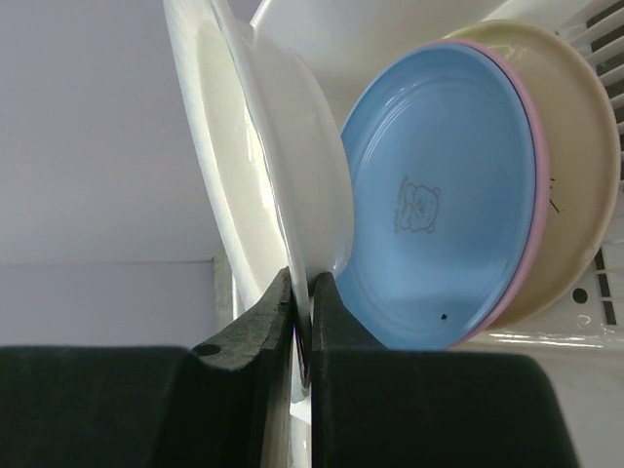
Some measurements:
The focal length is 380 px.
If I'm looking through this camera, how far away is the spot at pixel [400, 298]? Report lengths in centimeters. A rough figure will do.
roughly 27 cm
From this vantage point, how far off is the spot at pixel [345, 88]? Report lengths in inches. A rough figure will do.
roughly 13 in
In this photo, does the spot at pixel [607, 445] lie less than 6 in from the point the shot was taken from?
no
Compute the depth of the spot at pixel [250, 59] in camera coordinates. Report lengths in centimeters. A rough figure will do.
roughly 12 cm
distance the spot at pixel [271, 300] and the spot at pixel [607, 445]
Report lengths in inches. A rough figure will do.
roughly 10 in
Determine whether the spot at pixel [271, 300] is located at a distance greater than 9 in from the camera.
no
